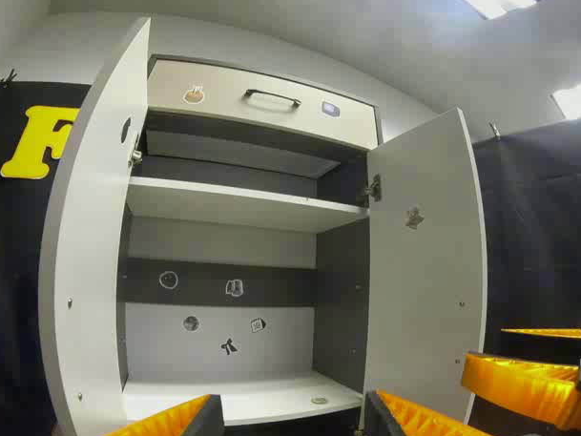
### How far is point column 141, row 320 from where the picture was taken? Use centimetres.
64.5 centimetres

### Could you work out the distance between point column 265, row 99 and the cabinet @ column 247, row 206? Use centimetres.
26.9 centimetres

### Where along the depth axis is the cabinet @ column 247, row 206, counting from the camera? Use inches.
24.9 inches

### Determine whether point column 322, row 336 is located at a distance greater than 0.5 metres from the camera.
Yes

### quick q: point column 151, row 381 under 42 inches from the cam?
Yes

